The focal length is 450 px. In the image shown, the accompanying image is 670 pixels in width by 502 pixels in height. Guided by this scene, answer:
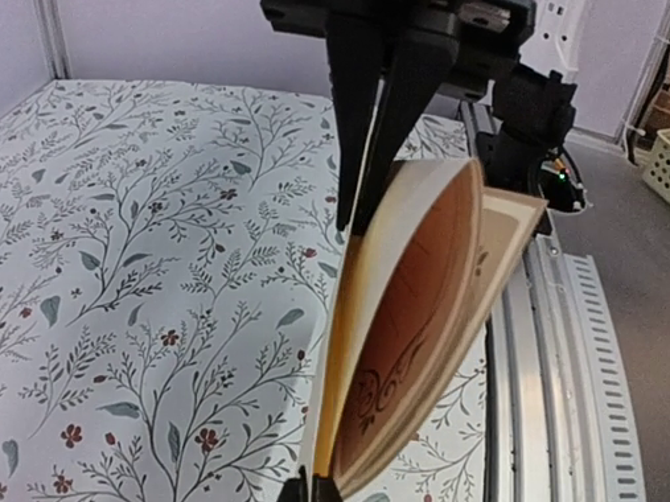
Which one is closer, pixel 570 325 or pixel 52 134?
pixel 570 325

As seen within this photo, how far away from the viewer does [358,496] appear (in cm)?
25.0

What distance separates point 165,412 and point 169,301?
0.323 ft

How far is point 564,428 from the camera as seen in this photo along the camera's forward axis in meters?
0.289

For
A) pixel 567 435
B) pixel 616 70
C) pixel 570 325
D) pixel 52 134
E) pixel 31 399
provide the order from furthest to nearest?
pixel 616 70 > pixel 52 134 > pixel 570 325 > pixel 567 435 > pixel 31 399

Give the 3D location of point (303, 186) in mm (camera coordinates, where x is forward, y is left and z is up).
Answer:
(468, 33, 67)

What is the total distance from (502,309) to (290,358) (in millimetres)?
190

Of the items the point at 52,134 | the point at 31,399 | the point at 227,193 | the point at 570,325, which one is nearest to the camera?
the point at 31,399

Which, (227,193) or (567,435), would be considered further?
(227,193)

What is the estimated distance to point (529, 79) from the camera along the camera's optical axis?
15.94 inches

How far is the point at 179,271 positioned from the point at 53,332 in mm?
120

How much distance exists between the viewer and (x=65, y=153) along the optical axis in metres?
0.490

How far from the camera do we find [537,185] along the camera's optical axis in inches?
19.12

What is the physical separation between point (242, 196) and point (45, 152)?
292mm

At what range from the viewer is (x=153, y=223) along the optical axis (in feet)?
1.337

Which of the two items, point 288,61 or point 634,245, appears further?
point 288,61

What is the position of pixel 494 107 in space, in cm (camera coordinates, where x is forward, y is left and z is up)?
(44.5, -17.1, 15.2)

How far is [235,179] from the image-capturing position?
47.0cm

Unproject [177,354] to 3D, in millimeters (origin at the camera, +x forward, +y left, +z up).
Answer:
(309, 114, -76)

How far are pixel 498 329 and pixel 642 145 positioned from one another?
0.523 meters

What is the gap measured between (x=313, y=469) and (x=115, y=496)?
21.7 centimetres

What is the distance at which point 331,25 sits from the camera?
0.146 metres

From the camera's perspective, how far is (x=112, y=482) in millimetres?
234
